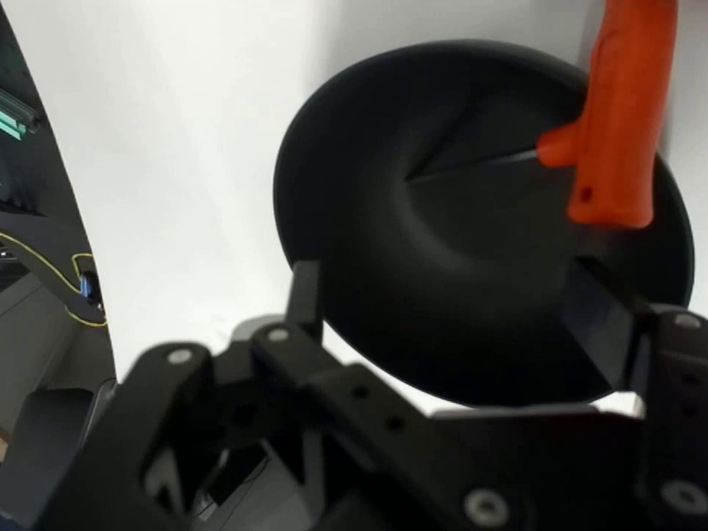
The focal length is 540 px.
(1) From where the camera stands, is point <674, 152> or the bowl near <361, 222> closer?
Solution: Point <674, 152>, I think.
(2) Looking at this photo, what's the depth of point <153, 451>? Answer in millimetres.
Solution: Roughly 85 mm from the viewpoint.
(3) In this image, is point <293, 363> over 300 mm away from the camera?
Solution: no
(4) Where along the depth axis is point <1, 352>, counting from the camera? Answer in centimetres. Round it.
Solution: It's roughly 74 cm from the lens.
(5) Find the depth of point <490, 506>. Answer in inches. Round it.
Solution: It's roughly 3 in from the lens.
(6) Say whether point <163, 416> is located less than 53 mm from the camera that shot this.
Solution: no
